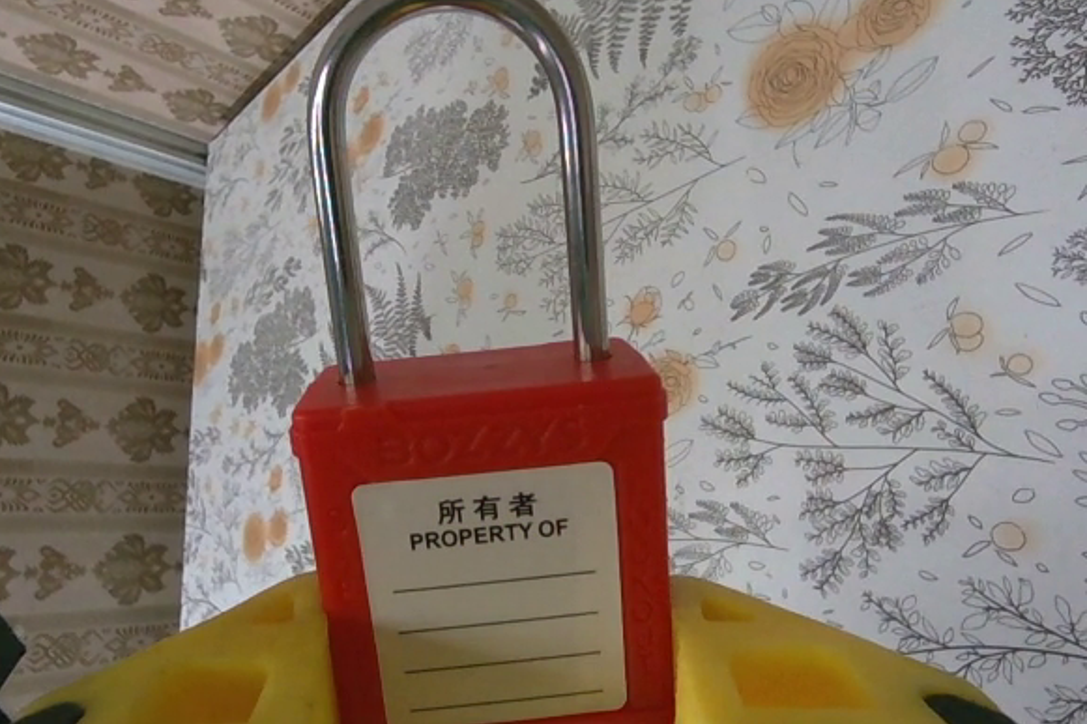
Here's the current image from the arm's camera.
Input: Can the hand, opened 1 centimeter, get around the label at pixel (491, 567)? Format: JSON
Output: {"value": false}
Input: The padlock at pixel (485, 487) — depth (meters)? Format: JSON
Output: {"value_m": 0.076}
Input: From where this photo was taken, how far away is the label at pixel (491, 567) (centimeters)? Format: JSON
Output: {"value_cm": 7.9}
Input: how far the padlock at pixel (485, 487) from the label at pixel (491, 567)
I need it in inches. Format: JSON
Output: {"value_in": 0.4}
